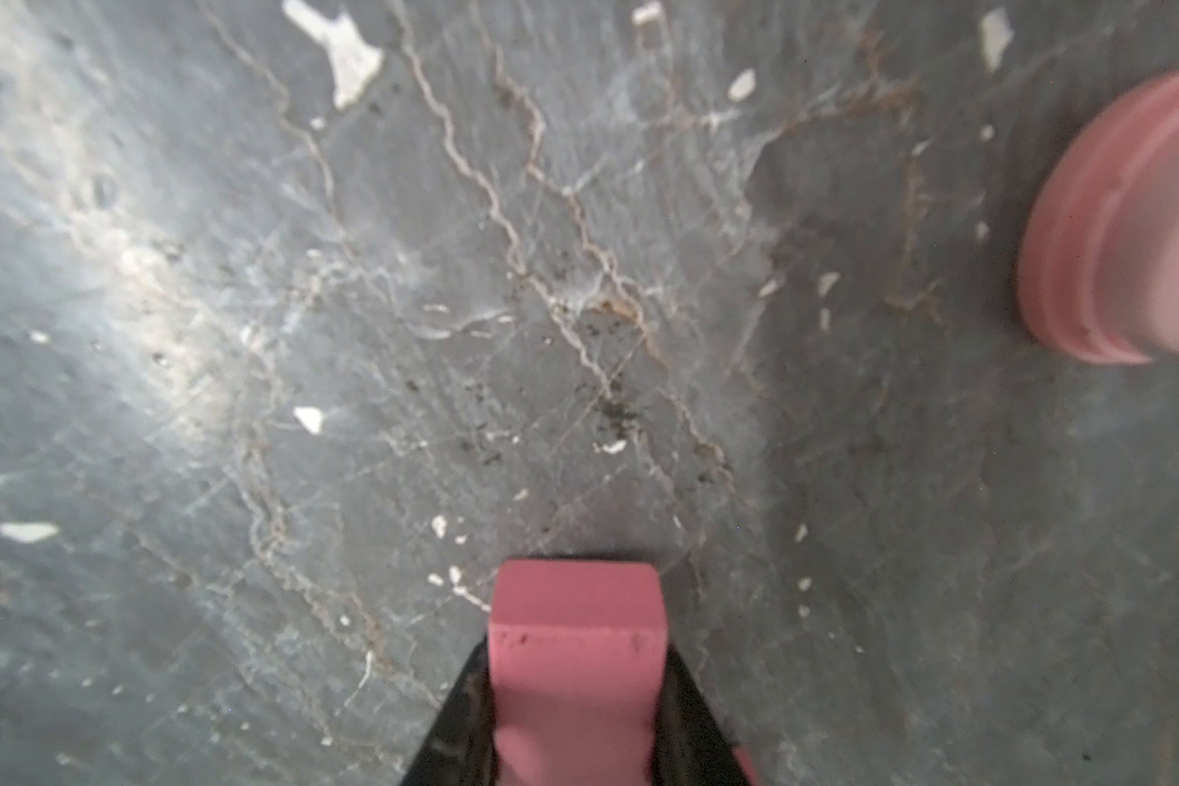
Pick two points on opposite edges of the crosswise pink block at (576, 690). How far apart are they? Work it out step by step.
True size ~ 2.9 cm
Edge pixels: (492, 690), (659, 690)
Size in pixels = 659 - 492 = 167 px
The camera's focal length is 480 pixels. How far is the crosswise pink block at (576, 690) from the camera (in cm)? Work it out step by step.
Distance from the camera = focal length * true size / size in pixels = 480 * 2.9 / 167 = 8.3 cm
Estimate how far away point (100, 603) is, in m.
0.081
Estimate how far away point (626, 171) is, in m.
0.072
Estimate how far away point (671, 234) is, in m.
0.076
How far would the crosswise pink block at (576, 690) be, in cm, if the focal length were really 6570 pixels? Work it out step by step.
Distance from the camera = focal length * true size / size in pixels = 6570 * 2.9 / 167 = 114.1 cm
